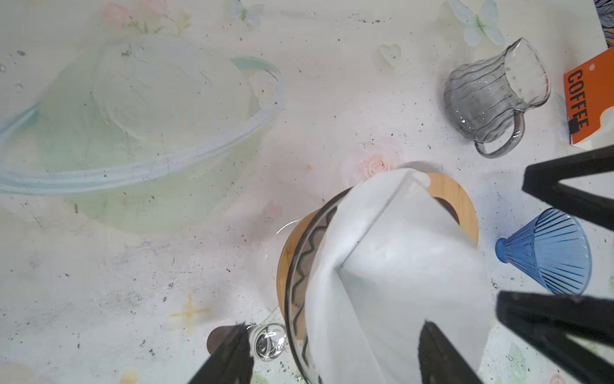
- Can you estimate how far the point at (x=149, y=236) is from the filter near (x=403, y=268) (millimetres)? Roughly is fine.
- 236 millimetres
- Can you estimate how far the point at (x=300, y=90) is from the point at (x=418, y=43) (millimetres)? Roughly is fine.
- 199 millimetres
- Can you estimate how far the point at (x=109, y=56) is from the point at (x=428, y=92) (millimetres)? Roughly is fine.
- 379 millimetres
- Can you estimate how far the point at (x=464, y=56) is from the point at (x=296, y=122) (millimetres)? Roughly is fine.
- 294 millimetres
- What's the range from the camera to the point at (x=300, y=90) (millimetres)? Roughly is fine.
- 349 millimetres
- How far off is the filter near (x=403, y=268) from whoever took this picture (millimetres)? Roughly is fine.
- 174 millimetres
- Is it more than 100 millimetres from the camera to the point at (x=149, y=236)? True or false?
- true
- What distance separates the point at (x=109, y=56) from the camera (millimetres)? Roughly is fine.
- 307 millimetres
